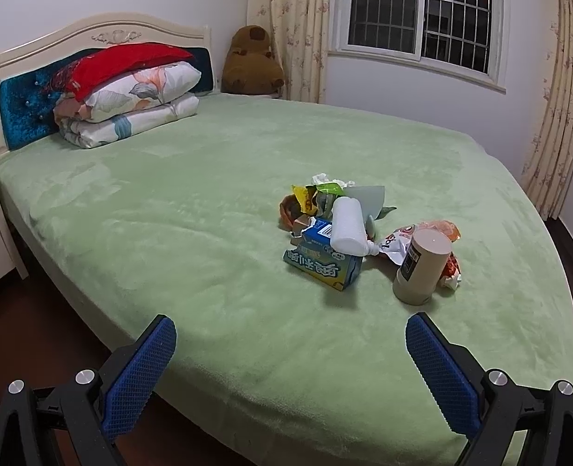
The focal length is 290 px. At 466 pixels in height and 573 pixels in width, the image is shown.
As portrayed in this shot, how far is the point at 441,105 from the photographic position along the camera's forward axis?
193.1 centimetres

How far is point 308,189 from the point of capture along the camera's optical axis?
0.40 meters

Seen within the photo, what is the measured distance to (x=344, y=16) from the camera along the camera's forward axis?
1.99 metres

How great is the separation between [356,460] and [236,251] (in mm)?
285

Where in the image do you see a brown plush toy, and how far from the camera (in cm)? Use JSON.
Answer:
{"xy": [252, 63], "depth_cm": 214.7}

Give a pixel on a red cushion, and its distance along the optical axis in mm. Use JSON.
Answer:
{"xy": [121, 64], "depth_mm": 909}

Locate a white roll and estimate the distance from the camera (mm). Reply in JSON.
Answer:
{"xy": [348, 226], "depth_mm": 290}

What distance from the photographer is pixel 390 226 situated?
0.45 m

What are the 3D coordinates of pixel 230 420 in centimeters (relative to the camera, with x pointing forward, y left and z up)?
(26.3, 6.3, -20.6)

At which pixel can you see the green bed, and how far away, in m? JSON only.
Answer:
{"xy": [196, 216], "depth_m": 0.451}

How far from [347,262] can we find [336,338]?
79mm

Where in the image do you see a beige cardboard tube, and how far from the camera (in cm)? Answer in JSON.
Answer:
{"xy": [421, 266], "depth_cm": 26.7}

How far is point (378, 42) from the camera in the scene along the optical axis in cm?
210.4

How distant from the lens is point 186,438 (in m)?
0.54

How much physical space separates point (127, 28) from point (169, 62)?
2.189 feet

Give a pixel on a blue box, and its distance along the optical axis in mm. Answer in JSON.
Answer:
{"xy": [321, 260], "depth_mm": 310}

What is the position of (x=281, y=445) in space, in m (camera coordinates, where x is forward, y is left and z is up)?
(0.235, 0.007, -0.217)

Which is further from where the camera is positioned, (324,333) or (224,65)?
(224,65)

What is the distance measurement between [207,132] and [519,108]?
231.1 cm

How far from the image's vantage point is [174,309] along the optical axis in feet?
0.95

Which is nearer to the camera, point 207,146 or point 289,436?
point 289,436

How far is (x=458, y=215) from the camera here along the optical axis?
494 millimetres

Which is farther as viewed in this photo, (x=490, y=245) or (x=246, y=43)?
(x=246, y=43)
